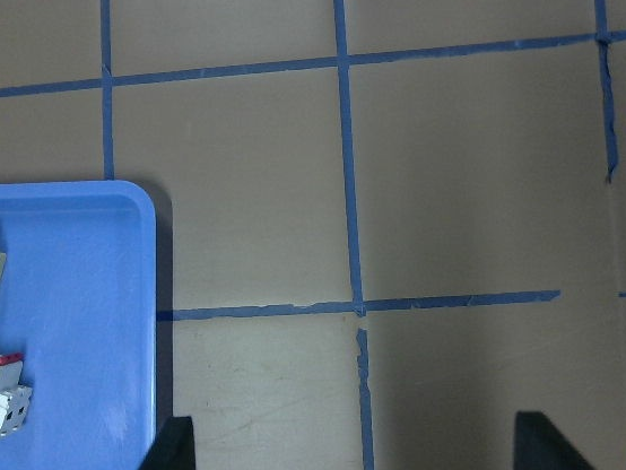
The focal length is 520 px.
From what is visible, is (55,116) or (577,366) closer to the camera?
(577,366)

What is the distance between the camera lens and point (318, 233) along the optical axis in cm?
50.3

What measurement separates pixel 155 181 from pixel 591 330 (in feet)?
1.434

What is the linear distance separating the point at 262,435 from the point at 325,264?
0.568 feet

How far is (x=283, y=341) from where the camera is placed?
501 mm

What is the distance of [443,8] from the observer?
504mm

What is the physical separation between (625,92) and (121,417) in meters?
0.570

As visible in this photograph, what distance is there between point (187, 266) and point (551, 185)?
0.355 metres

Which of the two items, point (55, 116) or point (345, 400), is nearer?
point (345, 400)

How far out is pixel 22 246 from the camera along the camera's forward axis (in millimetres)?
524

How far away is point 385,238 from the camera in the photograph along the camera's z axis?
0.498 meters

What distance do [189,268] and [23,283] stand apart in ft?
0.558

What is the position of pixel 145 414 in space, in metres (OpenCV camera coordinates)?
(-0.155, 0.166, 0.483)

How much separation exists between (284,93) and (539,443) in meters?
0.436

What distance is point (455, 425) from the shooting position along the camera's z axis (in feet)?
1.589

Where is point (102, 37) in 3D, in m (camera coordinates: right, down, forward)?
(-0.215, -0.201, 0.530)

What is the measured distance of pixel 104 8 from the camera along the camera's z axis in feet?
1.744

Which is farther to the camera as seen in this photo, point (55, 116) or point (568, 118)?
point (55, 116)

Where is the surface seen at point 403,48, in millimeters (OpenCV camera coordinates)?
(88, -181, 505)

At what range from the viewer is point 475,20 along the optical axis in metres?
0.501

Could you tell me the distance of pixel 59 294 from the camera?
0.518m
